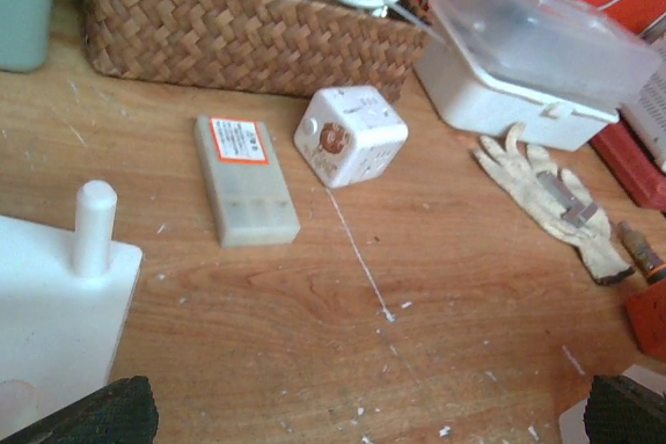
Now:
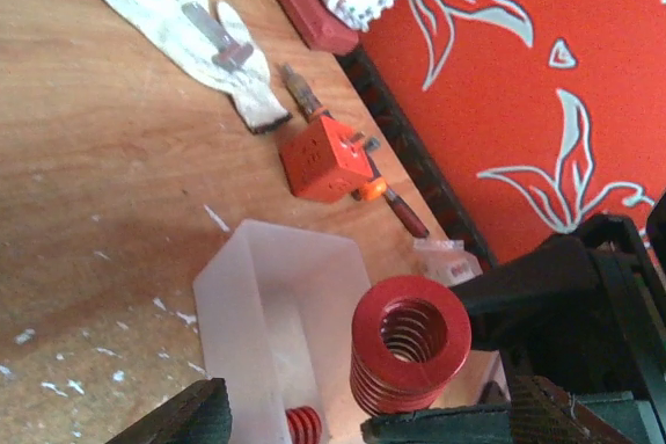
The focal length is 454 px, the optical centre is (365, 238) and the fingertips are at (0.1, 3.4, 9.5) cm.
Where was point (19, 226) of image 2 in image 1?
[441, 339]
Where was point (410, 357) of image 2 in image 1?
out of view
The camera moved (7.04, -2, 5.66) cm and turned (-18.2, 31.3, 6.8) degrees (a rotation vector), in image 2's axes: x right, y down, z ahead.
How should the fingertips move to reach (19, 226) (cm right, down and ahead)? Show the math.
In image 1: (441, 339)
Lens distortion: small
Without the rotation = (441, 339) rotated by (18.2, -31.3, -6.8) degrees = (186, 197)
Shift in x = 186 - 19 = 167 px
Pixels from centre = 186 - 365 = -179 px
Depth = (focal length · move right - pixels from centre · move ahead) / shift = (454 · 7.04 - (-179) · 5.66) / 167 = (3196.16 - (-1013.14)) / 167 = 4209.3 / 167 = 25.2 cm
Right of the camera ≈ -19.6 cm
Down from the camera ≈ -0.7 cm
From the fingertips = (right, down, depth) - fingertips = (-19.6, -0.7, 25.2) - (0.1, 3.4, 9.5) = (-19.7, -4.1, 15.7) cm
Between the fingers? no
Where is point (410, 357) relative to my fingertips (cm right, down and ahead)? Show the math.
In image 1: out of view, so can't triangulate
Depth by eye ≈ 14.0 cm
Right of the camera = (x - centre x) · depth / focal length = (410 - 365) · 14.0 / 454 = 1.4 cm
Down from the camera = (y - centre y) · depth / focal length = (357 - 238) · 14.0 / 454 = 3.7 cm
From the fingertips = (right, down, depth) - fingertips = (1.4, 3.7, 14.0) - (0.1, 3.4, 9.5) = (1.3, 0.3, 4.5) cm
Between the fingers? no
